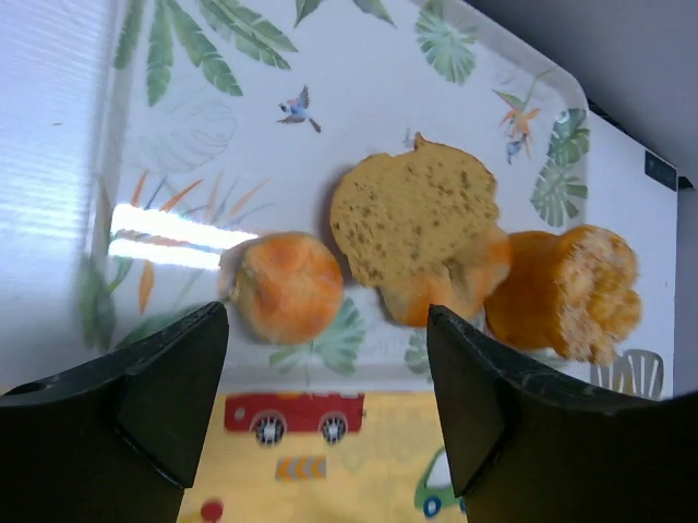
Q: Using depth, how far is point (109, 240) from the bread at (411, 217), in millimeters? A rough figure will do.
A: 173 mm
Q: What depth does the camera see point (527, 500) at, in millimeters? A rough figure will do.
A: 73 mm
